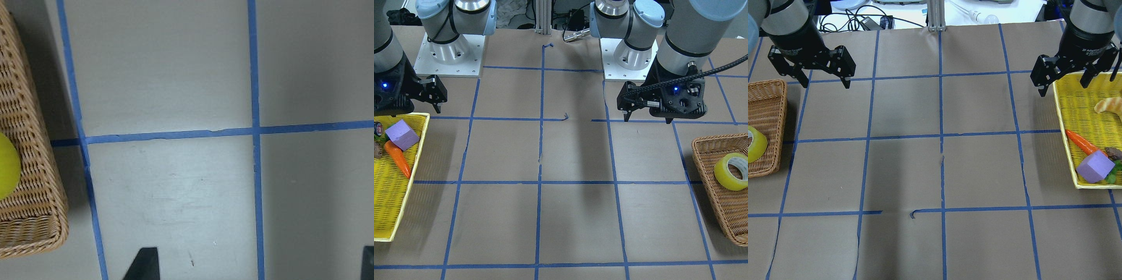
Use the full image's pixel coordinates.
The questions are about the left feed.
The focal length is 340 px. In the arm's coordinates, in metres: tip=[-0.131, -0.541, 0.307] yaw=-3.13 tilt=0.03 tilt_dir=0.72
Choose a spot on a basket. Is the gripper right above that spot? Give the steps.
Basket: pixel (30, 152)
Going straight down, the gripper lands at: (254, 150)
Gap right in the image ≈ -0.299 m
Gap up in the image ≈ 0.002 m
Image right, in the arm's axes = (cos(yaw), sin(yaw)) = (cos(-3.13), sin(-3.13)) = (-1.000, -0.012)
Image up, in the arm's axes = (-sin(yaw), cos(yaw)) = (0.012, -1.000)
Move = gap right × image right + gap up × image up = -0.299 × (-1.000, -0.012) + 0.002 × (0.012, -1.000) = (0.299, 0.002) m
Goal = tip + move = (-0.131, -0.541) + (0.299, 0.002) = (0.168, -0.539) m
Distance to move = √(0.299² + 0.002²) = 0.299 m
Lined up (within 0.02 m)? 0.299 ≥ 0.02, so no
